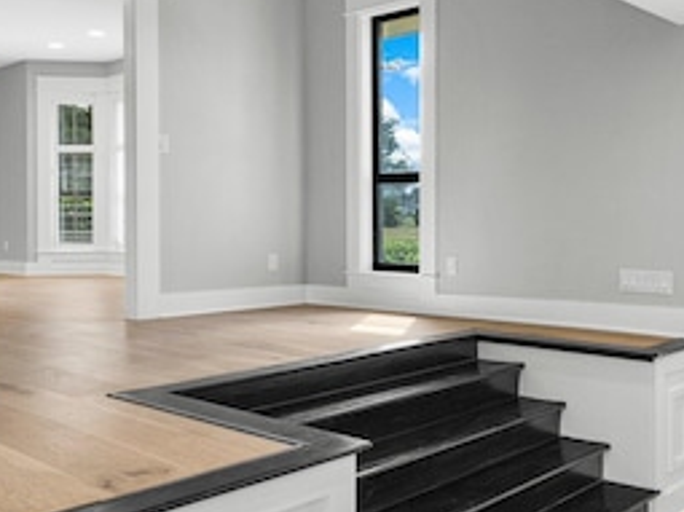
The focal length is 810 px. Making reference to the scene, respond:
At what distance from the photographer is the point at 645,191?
158 inches

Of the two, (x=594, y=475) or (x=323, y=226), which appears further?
(x=323, y=226)

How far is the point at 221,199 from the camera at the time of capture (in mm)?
5679

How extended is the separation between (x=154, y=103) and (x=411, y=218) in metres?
1.75

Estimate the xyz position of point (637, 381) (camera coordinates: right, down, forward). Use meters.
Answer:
(1.37, 0.59, 3.59)

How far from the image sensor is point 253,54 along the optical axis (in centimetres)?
580

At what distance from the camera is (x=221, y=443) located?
7.69 feet

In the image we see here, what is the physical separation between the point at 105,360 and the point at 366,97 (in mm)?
2646

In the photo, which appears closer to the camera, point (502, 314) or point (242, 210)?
point (502, 314)

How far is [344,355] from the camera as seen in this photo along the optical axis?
3.66 metres

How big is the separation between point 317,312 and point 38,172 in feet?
19.8

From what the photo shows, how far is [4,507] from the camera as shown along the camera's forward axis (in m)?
1.91

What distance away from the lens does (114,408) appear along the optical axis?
9.42 feet

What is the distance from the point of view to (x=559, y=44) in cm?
436

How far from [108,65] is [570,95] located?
7376mm

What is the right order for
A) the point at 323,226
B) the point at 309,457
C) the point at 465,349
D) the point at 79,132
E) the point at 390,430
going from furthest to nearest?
the point at 79,132 > the point at 323,226 > the point at 465,349 > the point at 390,430 > the point at 309,457

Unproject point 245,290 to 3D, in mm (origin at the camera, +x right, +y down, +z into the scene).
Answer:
(-607, 232, 5845)

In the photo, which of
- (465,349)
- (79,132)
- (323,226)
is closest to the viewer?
(465,349)

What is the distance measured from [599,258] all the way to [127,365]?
7.75 feet

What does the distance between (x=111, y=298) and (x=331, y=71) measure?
9.25 feet

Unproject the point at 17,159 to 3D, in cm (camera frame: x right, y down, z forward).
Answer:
(-367, -116, 1062)

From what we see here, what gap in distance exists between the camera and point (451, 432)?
3.43 m

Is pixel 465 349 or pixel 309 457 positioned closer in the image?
pixel 309 457
